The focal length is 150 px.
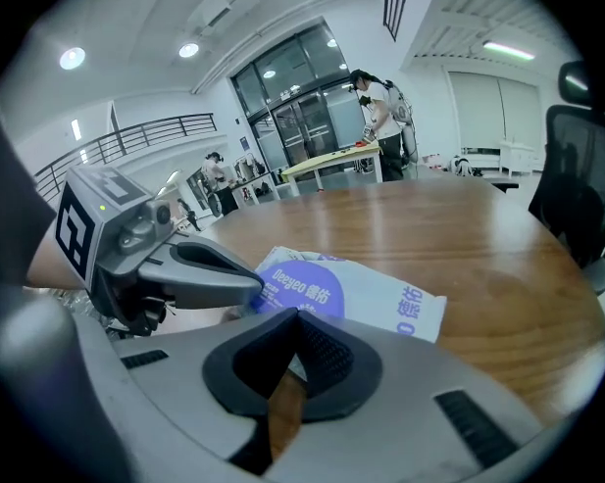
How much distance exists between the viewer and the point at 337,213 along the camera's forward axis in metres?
0.317

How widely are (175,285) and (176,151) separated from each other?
17.664ft

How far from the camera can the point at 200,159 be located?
476.0 centimetres

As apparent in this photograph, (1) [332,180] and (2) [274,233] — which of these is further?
(1) [332,180]

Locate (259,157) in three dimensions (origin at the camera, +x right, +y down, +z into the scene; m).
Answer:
(-1.473, -2.883, 4.552)

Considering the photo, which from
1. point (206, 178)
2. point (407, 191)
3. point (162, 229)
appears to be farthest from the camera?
point (206, 178)

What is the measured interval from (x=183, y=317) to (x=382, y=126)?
173.7cm

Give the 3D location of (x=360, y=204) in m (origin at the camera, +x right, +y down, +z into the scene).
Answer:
(0.131, -0.084, 0.318)

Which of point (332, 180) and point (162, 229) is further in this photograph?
point (332, 180)

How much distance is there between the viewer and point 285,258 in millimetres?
193

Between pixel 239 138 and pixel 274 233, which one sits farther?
pixel 239 138

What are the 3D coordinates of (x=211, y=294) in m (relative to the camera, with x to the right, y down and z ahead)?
(-0.072, 0.042, 0.104)

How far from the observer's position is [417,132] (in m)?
2.443

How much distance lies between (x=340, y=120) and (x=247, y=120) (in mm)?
3051

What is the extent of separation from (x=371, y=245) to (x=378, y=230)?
0.038 meters

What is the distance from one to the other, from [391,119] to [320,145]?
11.103ft

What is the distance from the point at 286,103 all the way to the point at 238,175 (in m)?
2.919

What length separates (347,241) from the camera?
22.6 centimetres

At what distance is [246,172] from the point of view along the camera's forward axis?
4.635 meters

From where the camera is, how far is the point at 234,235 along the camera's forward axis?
1.392 ft

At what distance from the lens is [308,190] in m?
3.684

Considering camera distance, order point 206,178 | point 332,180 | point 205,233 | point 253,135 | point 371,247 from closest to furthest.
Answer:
point 371,247 < point 205,233 < point 206,178 < point 332,180 < point 253,135

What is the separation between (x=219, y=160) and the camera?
2370 millimetres
